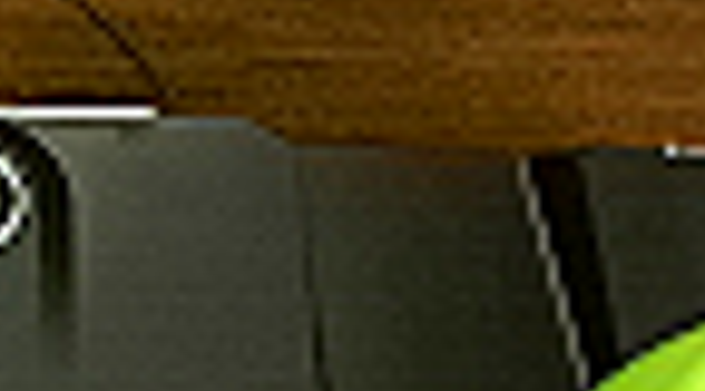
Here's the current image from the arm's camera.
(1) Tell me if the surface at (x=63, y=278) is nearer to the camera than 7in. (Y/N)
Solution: N
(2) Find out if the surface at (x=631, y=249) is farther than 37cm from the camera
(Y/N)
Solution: Y
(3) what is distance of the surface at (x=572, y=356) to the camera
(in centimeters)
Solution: 56cm
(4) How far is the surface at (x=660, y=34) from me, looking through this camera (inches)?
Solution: 39in
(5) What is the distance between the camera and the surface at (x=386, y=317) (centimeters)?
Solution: 53cm
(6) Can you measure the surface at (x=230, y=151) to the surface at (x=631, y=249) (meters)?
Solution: 0.27m
